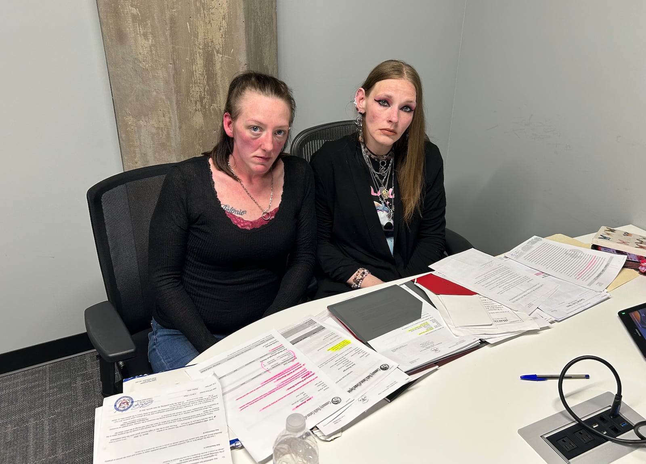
the paper with official seal at x=346, y=368 span across (feet) = 0.6
the printed document at x=495, y=280 distance from lens (feet) = 4.3
length of the document with pink highlighting at x=569, y=262 (feet) = 0.9
